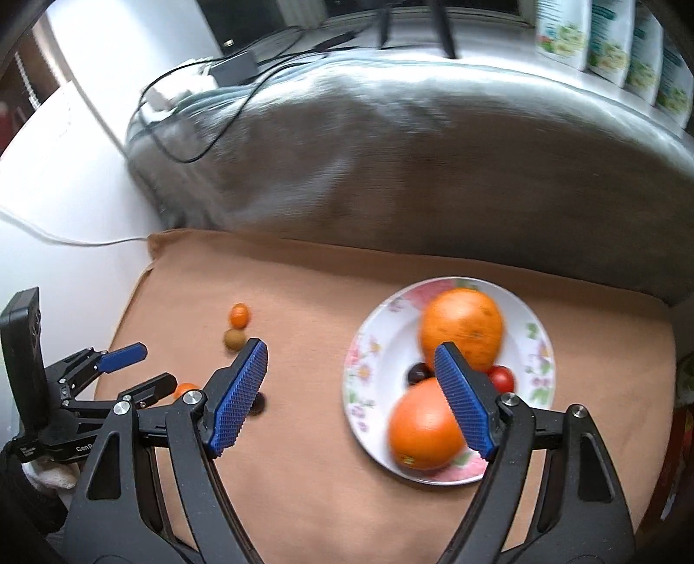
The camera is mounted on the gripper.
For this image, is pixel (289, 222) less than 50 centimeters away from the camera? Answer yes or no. yes
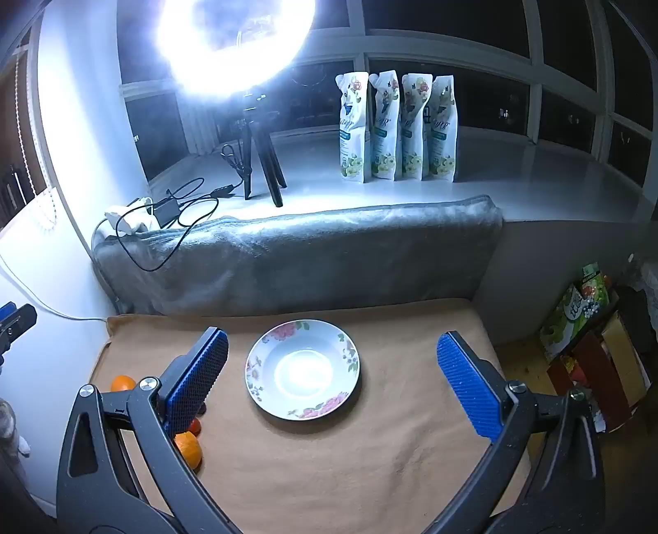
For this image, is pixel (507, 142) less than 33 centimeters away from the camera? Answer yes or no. no
